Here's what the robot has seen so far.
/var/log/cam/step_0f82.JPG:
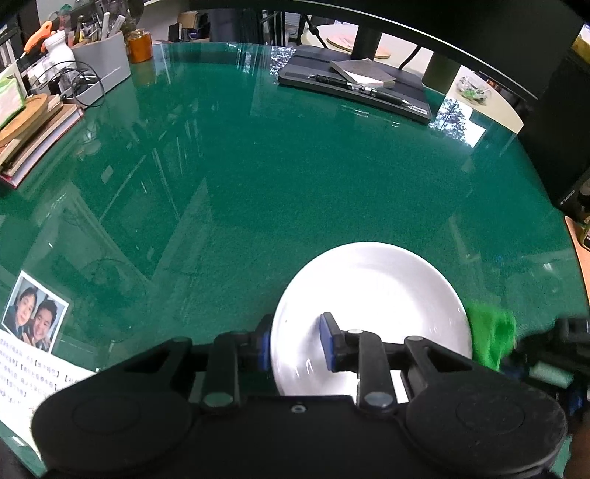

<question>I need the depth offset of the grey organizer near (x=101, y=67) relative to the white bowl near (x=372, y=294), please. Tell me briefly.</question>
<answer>The grey organizer near (x=101, y=67) is 116 mm farther back.</answer>
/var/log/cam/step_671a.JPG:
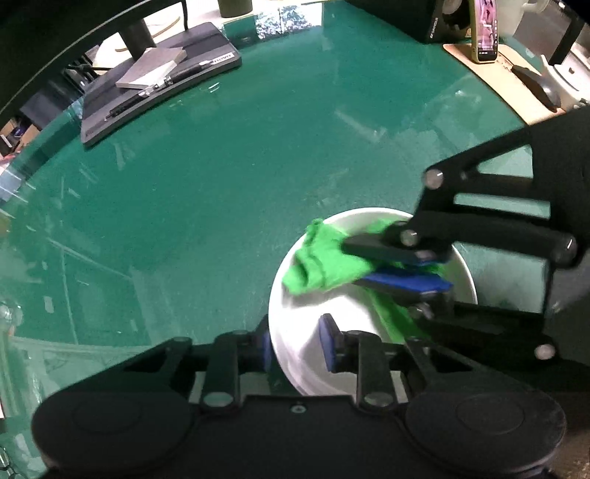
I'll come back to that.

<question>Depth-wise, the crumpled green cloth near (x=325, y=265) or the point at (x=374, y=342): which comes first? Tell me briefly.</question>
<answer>Should be the point at (x=374, y=342).</answer>
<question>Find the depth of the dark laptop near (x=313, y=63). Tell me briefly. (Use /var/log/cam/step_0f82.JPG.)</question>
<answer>345 mm from the camera.</answer>
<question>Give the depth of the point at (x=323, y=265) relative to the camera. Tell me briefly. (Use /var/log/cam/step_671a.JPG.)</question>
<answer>Roughly 133 mm from the viewpoint.</answer>
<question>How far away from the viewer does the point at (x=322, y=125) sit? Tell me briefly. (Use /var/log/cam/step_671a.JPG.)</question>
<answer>The camera is 228 mm from the point at (x=322, y=125).</answer>
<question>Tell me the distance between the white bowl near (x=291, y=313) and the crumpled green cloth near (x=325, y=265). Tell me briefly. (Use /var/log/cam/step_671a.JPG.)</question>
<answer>That's roughly 38 mm.</answer>
